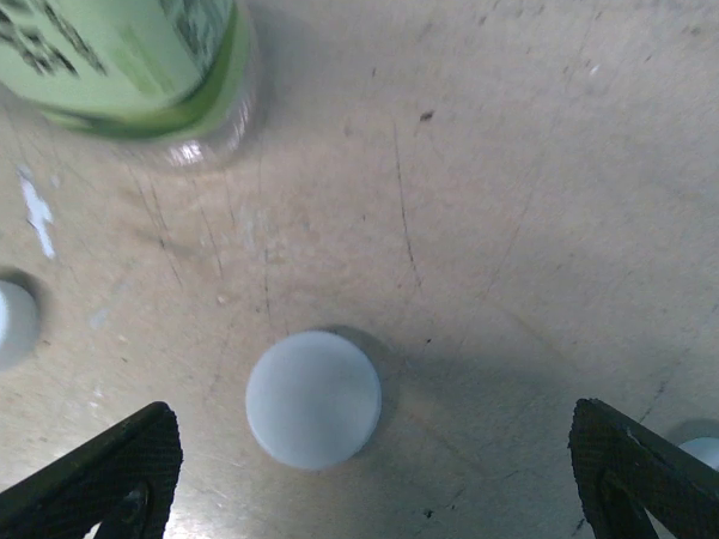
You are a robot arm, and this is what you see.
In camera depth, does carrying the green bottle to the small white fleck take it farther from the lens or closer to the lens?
farther
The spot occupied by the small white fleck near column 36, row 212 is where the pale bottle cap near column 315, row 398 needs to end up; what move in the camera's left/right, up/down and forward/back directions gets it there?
left 4.0 inches; up 2.3 inches; forward 1.1 inches
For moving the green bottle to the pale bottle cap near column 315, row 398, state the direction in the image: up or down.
down
